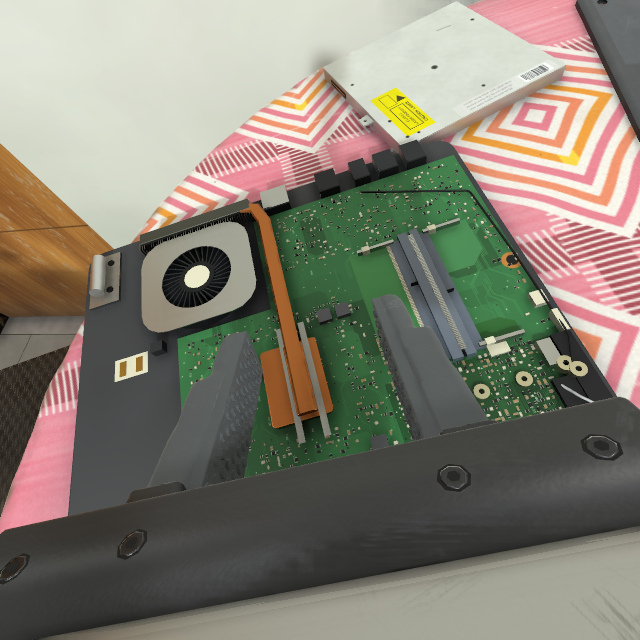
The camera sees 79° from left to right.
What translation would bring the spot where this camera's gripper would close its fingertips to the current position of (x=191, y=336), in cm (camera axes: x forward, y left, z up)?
(6.3, 7.0, -0.3)

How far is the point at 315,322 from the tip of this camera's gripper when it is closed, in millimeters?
52

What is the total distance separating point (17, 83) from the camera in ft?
1.536

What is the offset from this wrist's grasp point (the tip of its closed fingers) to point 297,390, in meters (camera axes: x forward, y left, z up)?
(0.028, 0.009, -0.027)

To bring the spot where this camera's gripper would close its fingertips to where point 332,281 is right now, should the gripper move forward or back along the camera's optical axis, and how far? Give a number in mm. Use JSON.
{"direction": "forward", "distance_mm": 61}

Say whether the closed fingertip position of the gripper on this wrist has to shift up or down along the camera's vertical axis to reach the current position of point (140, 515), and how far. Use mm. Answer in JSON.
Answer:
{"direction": "down", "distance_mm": 27}

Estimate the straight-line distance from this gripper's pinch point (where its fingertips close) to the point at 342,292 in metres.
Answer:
0.062

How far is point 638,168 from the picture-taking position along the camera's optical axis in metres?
0.224

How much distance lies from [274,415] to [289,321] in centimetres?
4.8

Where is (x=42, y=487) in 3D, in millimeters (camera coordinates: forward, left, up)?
(207, 149, -90)

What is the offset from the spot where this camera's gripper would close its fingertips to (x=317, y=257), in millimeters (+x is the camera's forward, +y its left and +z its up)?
(71, -1, 43)

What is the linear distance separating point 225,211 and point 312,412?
142 millimetres

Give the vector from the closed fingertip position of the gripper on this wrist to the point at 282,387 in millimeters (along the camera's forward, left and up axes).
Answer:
(35, 16, -26)

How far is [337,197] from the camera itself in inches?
9.54

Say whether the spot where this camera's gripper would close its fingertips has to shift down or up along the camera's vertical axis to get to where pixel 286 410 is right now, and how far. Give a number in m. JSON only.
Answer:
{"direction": "down", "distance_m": 0.036}

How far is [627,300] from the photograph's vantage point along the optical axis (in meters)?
0.190

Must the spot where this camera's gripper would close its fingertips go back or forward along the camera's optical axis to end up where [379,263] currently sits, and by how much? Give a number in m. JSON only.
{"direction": "forward", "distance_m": 0.060}

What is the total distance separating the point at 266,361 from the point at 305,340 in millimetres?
22

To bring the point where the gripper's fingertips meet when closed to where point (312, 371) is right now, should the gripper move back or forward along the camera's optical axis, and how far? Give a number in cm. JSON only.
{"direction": "forward", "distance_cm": 3.5}

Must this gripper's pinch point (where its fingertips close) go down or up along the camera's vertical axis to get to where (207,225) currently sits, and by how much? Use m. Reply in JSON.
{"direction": "up", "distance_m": 0.067}
